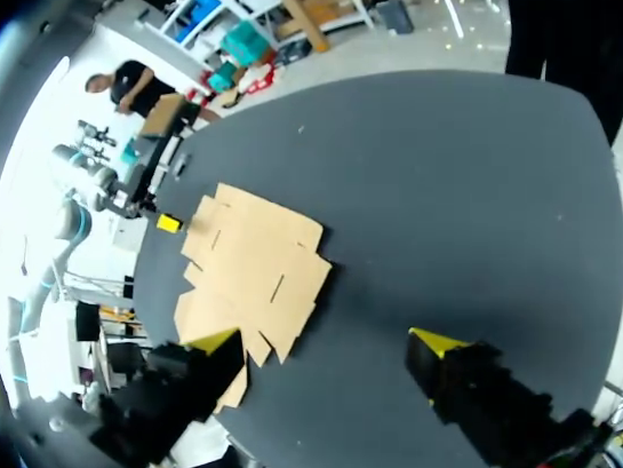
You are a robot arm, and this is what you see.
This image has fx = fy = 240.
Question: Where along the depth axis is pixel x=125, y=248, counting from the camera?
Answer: It's 2220 mm away.

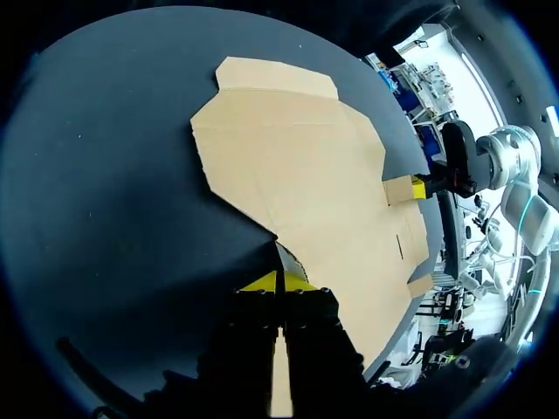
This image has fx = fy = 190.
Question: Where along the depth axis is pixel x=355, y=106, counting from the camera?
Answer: It's 263 mm away.

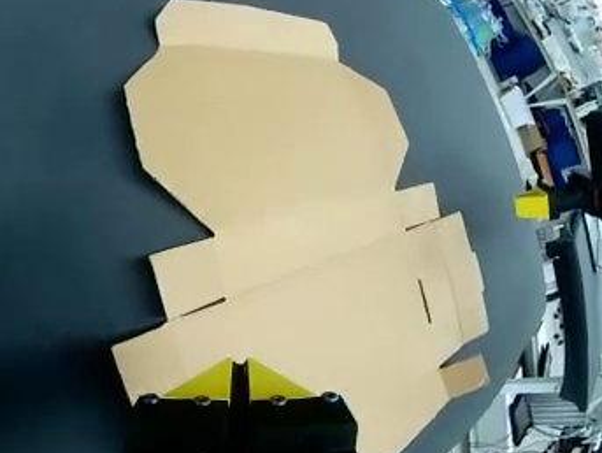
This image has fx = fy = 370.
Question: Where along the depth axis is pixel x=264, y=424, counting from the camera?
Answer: It's 78 mm away.

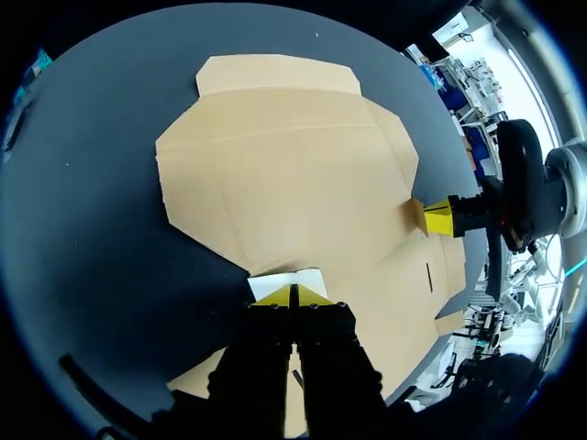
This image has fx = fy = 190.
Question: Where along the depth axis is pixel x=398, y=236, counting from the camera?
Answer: It's 173 mm away.

